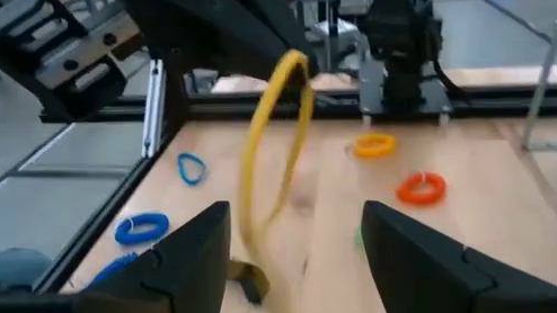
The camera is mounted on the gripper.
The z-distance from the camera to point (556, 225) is 35.5 centimetres.
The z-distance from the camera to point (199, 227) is 8.2 centimetres.
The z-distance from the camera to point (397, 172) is 44.6 centimetres.
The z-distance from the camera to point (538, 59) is 253.6 centimetres.
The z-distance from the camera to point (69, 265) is 36.8 centimetres.
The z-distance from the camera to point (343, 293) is 31.5 centimetres.
